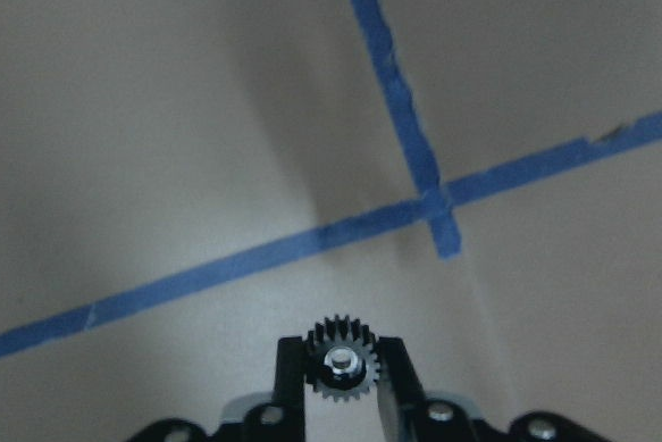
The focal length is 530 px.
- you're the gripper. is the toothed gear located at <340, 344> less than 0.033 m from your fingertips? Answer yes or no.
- Yes.
